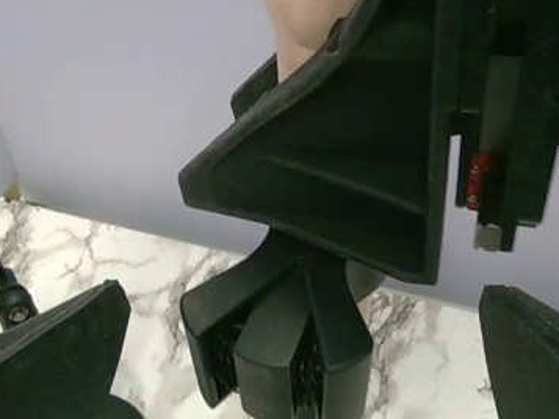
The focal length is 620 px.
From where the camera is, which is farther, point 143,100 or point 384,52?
point 143,100

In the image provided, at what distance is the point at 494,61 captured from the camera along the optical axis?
0.12 metres

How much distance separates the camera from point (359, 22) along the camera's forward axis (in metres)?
0.12

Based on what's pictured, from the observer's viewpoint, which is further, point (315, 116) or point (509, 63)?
point (315, 116)

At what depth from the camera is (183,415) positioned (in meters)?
0.49

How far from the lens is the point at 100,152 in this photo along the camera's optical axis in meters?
0.65

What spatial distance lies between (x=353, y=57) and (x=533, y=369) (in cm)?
7.4

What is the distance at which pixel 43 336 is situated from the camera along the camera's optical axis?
0.11 meters

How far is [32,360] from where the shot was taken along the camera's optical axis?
0.10m

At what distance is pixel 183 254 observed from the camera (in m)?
0.62

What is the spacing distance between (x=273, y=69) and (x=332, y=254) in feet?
0.21

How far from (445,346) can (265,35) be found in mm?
318

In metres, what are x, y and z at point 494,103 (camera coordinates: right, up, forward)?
(0.047, 0.023, 0.130)

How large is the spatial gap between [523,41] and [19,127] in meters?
0.63

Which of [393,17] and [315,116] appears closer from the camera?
[393,17]

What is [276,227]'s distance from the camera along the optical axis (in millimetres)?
182

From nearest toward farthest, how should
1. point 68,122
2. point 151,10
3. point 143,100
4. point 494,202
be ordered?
1. point 494,202
2. point 151,10
3. point 143,100
4. point 68,122

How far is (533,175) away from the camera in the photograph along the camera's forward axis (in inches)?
5.31

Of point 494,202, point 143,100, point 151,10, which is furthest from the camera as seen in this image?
point 143,100

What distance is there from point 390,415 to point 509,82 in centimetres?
42.3

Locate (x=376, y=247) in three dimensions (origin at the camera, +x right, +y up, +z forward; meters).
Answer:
(0.026, -0.010, 0.164)

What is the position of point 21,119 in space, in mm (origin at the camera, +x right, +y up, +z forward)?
(-262, 92, 651)

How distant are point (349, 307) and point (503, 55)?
0.08 meters
